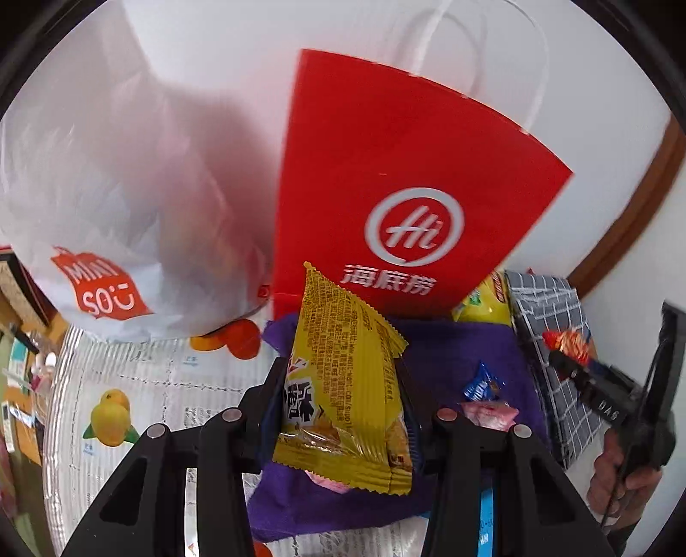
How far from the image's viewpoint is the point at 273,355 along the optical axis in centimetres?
27.4

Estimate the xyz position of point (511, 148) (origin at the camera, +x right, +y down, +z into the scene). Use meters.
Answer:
(0.124, -0.107, 0.135)

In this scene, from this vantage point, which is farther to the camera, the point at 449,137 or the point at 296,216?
the point at 296,216

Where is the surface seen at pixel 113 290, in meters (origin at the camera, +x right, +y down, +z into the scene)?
(-0.186, -0.006, 0.159)

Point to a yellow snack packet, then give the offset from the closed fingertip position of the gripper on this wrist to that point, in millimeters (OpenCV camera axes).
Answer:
(347, 386), offset (4, -4, -43)

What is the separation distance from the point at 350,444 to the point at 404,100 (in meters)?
0.17

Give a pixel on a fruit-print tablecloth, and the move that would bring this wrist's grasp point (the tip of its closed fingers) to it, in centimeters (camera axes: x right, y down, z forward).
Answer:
(129, 386), offset (-22.1, 5.9, 7.1)

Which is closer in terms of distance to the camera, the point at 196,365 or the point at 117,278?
the point at 117,278

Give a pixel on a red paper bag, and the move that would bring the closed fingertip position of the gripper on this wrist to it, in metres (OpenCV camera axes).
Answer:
(399, 180), offset (0.043, -0.117, 0.038)

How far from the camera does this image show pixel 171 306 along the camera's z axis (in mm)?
189

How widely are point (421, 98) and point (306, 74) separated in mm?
67

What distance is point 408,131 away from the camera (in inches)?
5.37

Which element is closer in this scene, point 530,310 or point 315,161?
point 315,161

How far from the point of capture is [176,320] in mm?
208

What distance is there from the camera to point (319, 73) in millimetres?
104

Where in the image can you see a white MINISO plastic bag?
(103, 223)

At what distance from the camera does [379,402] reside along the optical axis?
0.08m

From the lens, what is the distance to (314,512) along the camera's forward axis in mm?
159

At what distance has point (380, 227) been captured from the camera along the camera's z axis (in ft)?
0.67

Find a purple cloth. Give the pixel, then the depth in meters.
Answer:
(450, 343), 0.322 meters

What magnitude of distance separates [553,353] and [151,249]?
34.5cm

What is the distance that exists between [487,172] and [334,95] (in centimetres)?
12.1
